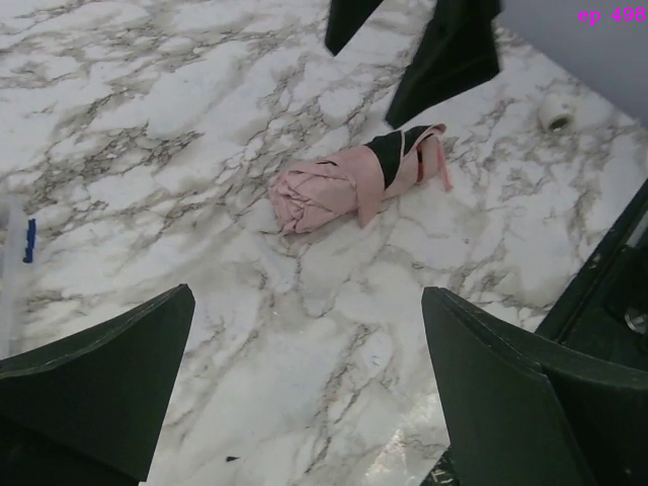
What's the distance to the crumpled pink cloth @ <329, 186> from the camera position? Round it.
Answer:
It's roughly 34 cm from the lens.
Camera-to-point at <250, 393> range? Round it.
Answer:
Looks like 31 cm.
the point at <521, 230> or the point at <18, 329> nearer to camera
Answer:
The point at <18, 329> is closer.
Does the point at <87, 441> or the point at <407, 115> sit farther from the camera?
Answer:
It would be the point at <407, 115>.
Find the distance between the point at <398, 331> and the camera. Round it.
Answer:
Roughly 36 cm.
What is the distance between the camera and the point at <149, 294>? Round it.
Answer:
It's 33 cm away.
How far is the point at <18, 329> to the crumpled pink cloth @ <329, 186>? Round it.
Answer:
Somewhere around 26 cm.
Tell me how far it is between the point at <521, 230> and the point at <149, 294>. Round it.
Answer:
About 39 cm.
